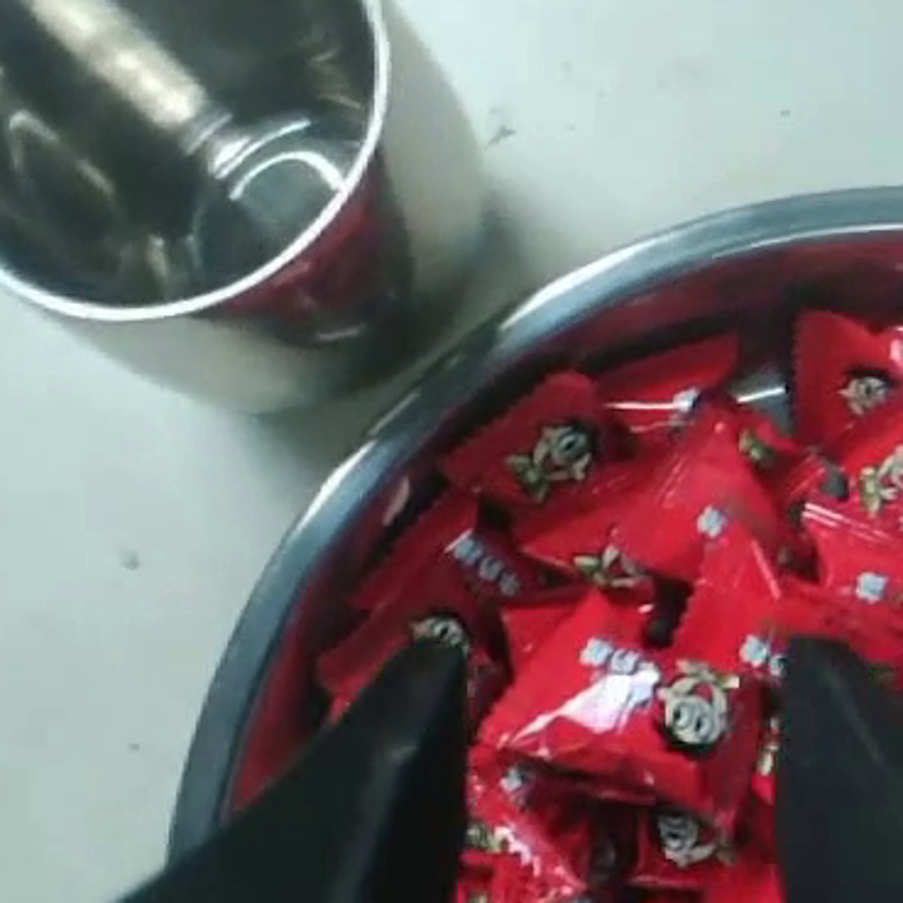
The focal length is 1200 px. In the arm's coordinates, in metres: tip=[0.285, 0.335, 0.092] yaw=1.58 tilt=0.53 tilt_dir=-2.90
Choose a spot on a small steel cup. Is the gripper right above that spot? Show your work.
Small steel cup: pixel (206, 152)
Going straight down, the gripper lands at: (674, 677)
Error right in the picture ~ -0.090 m
Error up in the picture ~ 0.093 m
Picture right, in the arm's axes = (cos(yaw), sin(yaw)) = (cos(1.58), sin(1.58)) = (-0.009, 1.000)
Picture up, in the arm's axes = (-sin(yaw), cos(yaw)) = (-1.000, -0.009)
Move = error right * picture right + error up * picture up = -0.090 * (-0.009, 1.000) + 0.093 * (-1.000, -0.009) = (-0.092, -0.091) m
New position = tip + move = (0.285, 0.335) + (-0.092, -0.091) = (0.193, 0.244) m
Length of the move = sqrt((-0.092)**2 + (-0.091)**2) = 0.129 m
Lined up (within 0.02 m)? 0.129 >= 0.02, so no
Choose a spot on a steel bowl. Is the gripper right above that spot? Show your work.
Steel bowl: pixel (874, 250)
Going straight down, the gripper lands at: (674, 677)
Error right in the picture ~ 0.033 m
Error up in the picture ~ 0.071 m
Picture right, in the arm's axes = (cos(yaw), sin(yaw)) = (cos(1.58), sin(1.58)) = (-0.009, 1.000)
Picture up, in the arm's axes = (-sin(yaw), cos(yaw)) = (-1.000, -0.009)
Move = error right * picture right + error up * picture up = 0.033 * (-0.009, 1.000) + 0.071 * (-1.000, -0.009) = (-0.071, 0.032) m
New position = tip + move = (0.285, 0.335) + (-0.071, 0.032) = (0.214, 0.367) m
Length of the move = sqrt((-0.071)**2 + 0.032**2) = 0.078 m
Lined up (within 0.02 m)? 0.078 >= 0.02, so no
